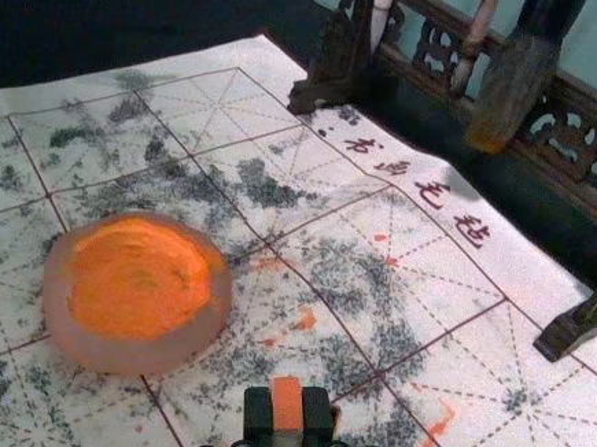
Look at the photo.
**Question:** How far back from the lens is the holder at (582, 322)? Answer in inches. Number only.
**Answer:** 10.8

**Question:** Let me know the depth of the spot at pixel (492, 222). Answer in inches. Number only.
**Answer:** 13.9

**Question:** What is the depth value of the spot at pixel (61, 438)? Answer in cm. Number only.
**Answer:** 21.9

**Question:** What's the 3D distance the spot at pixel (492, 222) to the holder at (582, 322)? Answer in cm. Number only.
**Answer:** 9.4

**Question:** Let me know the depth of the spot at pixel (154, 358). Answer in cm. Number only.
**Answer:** 24.4

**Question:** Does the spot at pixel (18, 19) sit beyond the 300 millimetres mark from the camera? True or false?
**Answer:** True

